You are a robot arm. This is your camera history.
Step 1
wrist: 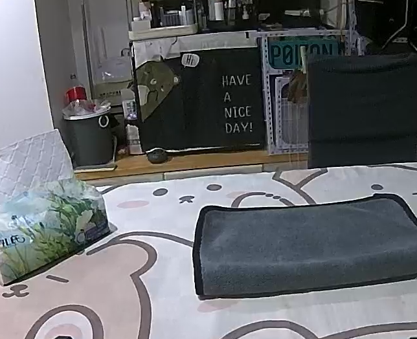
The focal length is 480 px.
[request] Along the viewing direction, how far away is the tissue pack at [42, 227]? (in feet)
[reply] 1.9 ft
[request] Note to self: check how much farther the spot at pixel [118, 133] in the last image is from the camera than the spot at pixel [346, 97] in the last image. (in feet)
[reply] 3.9 ft
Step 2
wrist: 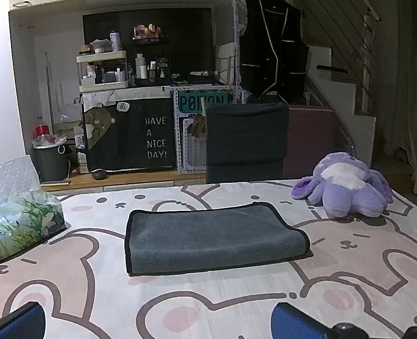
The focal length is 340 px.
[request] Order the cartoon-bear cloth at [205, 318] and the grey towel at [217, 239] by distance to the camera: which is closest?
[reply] The cartoon-bear cloth
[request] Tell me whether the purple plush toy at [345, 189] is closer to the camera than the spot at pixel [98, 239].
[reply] No
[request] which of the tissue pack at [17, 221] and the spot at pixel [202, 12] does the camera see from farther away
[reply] The spot at pixel [202, 12]
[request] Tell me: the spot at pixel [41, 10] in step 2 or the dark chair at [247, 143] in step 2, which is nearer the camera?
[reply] The dark chair at [247, 143] in step 2
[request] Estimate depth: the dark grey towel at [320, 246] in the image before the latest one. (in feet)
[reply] 1.8 ft
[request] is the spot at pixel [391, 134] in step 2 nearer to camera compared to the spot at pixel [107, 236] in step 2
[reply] No
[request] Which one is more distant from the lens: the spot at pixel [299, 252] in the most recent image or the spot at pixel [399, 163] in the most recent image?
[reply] The spot at pixel [399, 163] in the most recent image
